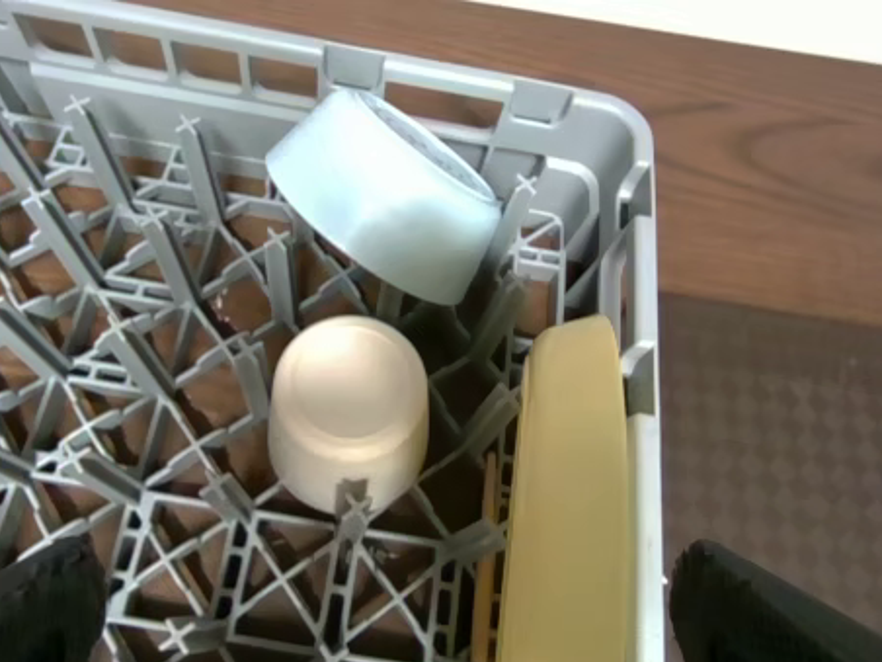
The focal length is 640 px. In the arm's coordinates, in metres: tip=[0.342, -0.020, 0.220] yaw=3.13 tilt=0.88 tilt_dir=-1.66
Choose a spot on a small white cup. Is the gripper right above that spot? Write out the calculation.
Small white cup: pixel (346, 414)
Spot straight below the gripper: (330, 615)
Offset right in the image ≈ -0.001 m
Offset up in the image ≈ 0.064 m
Image right, in the arm's axes = (cos(yaw), sin(yaw)) = (cos(3.13), sin(3.13)) = (-1.000, 0.012)
Image up, in the arm's axes = (-sin(yaw), cos(yaw)) = (-0.012, -1.000)
Move = offset right × image right + offset up × image up = -0.001 × (-1.000, 0.012) + 0.064 × (-0.012, -1.000) = (0.000, -0.064) m
Goal = tip + move = (0.342, -0.020) + (0.000, -0.064) = (0.342, -0.084) m
Distance to move = √(0.000² + (-0.064)²) = 0.064 m
Lined up (within 0.02 m)? 0.064 ≥ 0.02, so no
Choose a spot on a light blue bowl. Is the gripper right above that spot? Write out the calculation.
Light blue bowl: pixel (387, 166)
Spot straight below the gripper: (330, 615)
Offset right in the image ≈ 0.012 m
Offset up in the image ≈ 0.164 m
Image right, in the arm's axes = (cos(yaw), sin(yaw)) = (cos(3.13), sin(3.13)) = (-1.000, 0.012)
Image up, in the arm's axes = (-sin(yaw), cos(yaw)) = (-0.012, -1.000)
Move = offset right × image right + offset up × image up = 0.012 × (-1.000, 0.012) + 0.164 × (-0.012, -1.000) = (-0.014, -0.164) m
Goal = tip + move = (0.342, -0.020) + (-0.014, -0.164) = (0.328, -0.184) m
Distance to move = √((-0.014)² + (-0.164)²) = 0.165 m
Lined up (within 0.02 m)? 0.165 ≥ 0.02, so no
